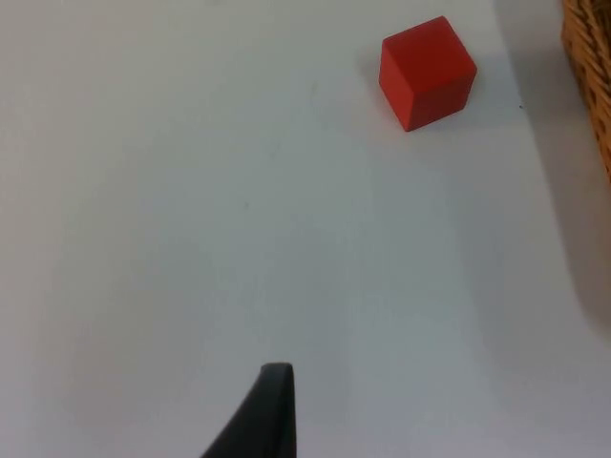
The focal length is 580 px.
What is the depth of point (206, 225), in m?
0.411
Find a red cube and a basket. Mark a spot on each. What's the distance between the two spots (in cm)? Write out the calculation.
Red cube: at (427, 69), depth ≈ 39.1 cm
Basket: at (586, 31), depth ≈ 37.7 cm
Offset across the image ≈ 10.0 cm
Depth offset = 39.1 - 37.7 = 1.4 cm
Total distance = √(offset across the image² + depth offset²) = √(10.0² + 1.4²) = 10.1 cm
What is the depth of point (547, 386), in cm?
35.8
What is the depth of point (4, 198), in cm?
42.8
